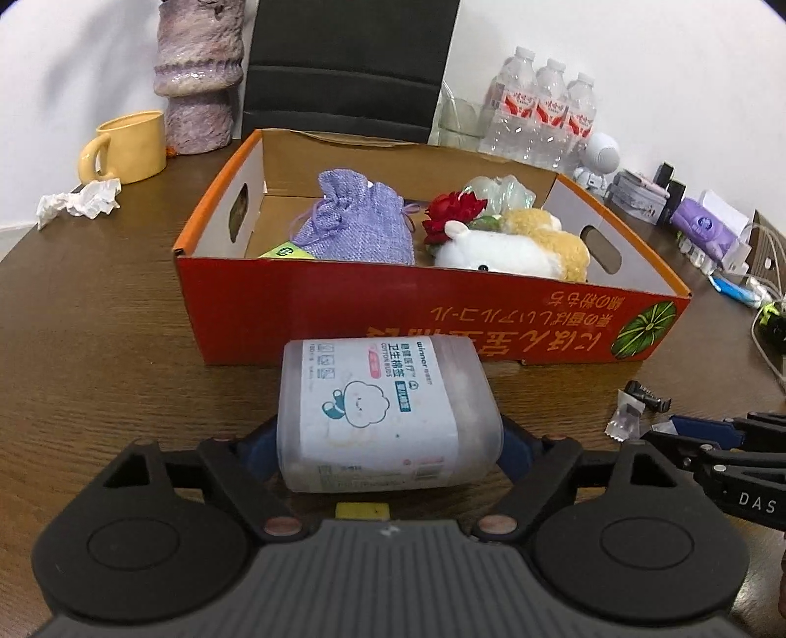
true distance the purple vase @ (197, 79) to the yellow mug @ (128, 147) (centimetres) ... 12.6
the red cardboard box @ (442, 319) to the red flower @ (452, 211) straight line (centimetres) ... 12.8
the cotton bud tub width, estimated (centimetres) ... 7.8
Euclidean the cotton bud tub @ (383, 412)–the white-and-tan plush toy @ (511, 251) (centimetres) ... 16.0
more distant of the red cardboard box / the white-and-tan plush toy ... white-and-tan plush toy
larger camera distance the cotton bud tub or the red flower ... red flower
